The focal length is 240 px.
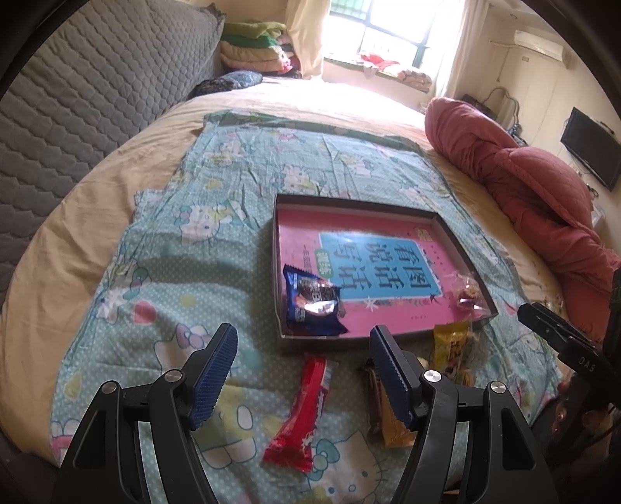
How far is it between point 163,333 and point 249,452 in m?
0.133

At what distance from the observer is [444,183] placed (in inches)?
22.58

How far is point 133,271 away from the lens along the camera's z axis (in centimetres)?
23.8

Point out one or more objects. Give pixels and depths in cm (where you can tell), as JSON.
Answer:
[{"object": "shallow tray", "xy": [276, 248]}, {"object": "clear-wrapped sweet", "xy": [468, 294]}, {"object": "cartoon-cat sheet", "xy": [163, 271], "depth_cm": 25.2}, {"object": "red wrapper", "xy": [301, 415], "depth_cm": 16.1}, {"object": "orange packet", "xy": [392, 427], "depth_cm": 16.3}, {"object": "yellow packet", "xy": [452, 349], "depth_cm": 18.2}]

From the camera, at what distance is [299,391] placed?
0.187 m

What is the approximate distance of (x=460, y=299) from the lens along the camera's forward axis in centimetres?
27.2

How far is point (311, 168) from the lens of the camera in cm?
46.3

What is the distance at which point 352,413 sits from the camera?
7.44 inches

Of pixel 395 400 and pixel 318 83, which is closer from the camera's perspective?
pixel 395 400

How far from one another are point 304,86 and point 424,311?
1.439 m

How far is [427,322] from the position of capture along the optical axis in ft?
0.868

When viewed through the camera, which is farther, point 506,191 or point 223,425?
point 506,191

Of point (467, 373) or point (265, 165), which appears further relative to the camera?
point (265, 165)

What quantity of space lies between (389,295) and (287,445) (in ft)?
0.683

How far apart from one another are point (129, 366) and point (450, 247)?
478mm

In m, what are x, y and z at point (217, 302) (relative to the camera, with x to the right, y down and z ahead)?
(-0.093, 0.039, 0.240)

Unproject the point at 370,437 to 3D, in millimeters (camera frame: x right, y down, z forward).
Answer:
(59, 157, 173)

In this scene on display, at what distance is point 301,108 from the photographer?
2.478 ft
